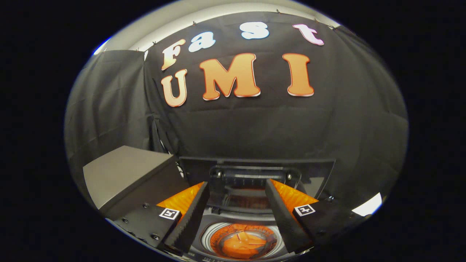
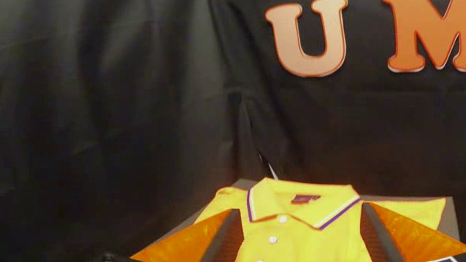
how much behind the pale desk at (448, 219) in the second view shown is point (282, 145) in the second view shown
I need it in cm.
Taking the pale desk at (448, 219) in the second view shown as the reference, point (282, 145) in the second view shown is farther away by 98 cm.
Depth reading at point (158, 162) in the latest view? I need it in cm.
Looking through the camera, point (158, 162) in the latest view is about 94 cm away.
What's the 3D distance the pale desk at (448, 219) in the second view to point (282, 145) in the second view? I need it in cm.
The actual distance between the pale desk at (448, 219) in the second view and point (282, 145) in the second view is close to 99 cm.
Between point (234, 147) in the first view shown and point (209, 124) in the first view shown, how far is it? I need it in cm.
The estimated distance from point (234, 147) in the first view shown to point (209, 124) in the first view shown is 26 cm.
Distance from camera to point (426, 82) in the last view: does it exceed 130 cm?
Nope.
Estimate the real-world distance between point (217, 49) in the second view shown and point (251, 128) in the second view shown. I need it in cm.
A string stretched from point (217, 49) in the second view shown to point (251, 128) in the second view shown would measure 46 cm.
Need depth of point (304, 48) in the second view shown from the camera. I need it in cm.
From where the picture was taken, point (304, 48) in the second view shown is about 90 cm away.
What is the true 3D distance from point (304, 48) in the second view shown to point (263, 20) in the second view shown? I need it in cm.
The estimated distance from point (263, 20) in the second view shown to point (304, 48) in the second view shown is 25 cm.
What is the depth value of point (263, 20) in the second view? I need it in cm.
Seen from the camera, point (263, 20) in the second view lies at a depth of 99 cm.
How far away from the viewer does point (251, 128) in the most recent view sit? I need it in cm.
From where the picture was taken, point (251, 128) in the most recent view is about 122 cm away.
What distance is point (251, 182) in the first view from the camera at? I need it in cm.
Point (251, 182) in the first view appears at a camera distance of 24 cm.
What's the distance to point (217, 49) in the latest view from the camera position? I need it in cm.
Along the camera's viewing axis, point (217, 49) in the latest view is 112 cm out.
